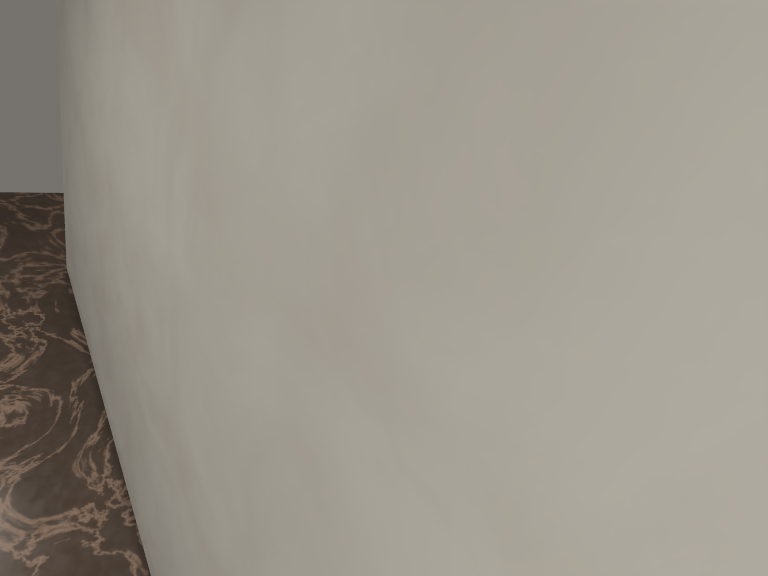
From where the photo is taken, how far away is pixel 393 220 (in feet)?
1.39

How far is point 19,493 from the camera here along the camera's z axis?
1.70 m

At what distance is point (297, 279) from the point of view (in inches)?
22.59

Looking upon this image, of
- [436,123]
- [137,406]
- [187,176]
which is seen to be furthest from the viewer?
[137,406]

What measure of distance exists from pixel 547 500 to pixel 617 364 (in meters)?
0.13

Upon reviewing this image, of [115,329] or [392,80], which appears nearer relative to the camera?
[392,80]

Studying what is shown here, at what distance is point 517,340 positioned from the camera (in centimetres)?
33.6

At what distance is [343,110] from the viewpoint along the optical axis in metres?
0.46

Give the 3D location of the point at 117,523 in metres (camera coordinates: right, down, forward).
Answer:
(-1.071, 0.947, 1.764)

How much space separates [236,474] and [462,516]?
0.58 metres

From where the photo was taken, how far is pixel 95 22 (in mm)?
1233

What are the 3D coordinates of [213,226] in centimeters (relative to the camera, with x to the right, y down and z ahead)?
(-29.8, -10.8, 76.8)

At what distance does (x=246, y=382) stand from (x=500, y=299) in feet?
1.77

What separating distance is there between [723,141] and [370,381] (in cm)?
36.5

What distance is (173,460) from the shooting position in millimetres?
1195

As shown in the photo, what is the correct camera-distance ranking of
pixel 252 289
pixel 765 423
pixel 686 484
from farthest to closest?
pixel 252 289 > pixel 686 484 > pixel 765 423

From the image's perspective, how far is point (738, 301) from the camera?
0.761 feet

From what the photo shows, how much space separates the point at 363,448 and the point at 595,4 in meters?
0.46

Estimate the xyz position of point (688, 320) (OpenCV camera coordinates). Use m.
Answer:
(0.174, 0.019, 0.250)

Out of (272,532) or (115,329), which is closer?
(272,532)

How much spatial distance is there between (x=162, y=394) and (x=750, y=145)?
4.275 feet

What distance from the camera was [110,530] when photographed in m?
1.74

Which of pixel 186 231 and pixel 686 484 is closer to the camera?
pixel 686 484
